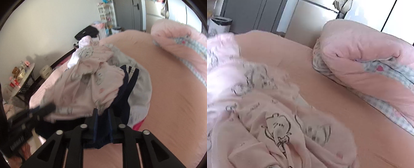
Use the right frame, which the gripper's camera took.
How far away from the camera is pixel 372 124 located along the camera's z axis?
0.649 m

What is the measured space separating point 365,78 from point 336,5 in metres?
1.233

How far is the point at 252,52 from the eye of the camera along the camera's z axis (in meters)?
0.740

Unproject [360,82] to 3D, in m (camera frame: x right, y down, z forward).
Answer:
(0.196, -0.010, 0.726)

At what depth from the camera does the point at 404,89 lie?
701 millimetres

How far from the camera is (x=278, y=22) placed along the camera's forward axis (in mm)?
2216

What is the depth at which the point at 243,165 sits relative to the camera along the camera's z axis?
0.120 m

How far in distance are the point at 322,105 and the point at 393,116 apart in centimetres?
37.6

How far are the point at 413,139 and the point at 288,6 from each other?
196.1cm

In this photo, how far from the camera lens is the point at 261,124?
15.2 centimetres

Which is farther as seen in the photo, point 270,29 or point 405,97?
point 270,29

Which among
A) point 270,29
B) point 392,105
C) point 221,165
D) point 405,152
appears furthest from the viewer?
point 270,29

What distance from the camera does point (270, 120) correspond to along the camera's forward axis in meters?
0.157

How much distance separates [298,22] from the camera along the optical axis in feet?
6.213

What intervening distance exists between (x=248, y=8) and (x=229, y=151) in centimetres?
238.0

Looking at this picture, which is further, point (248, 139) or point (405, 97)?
point (405, 97)

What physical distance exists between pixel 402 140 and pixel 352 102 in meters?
0.251

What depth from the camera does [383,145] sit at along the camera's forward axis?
560 mm

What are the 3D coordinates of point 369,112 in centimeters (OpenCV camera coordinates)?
(23.9, 10.5, 72.6)

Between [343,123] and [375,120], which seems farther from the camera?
[375,120]

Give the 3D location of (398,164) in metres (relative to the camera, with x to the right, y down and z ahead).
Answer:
(0.286, 0.234, 0.507)

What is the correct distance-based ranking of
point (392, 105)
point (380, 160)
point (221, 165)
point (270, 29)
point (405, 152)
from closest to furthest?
point (221, 165) < point (380, 160) < point (405, 152) < point (392, 105) < point (270, 29)

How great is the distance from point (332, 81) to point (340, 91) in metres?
0.076
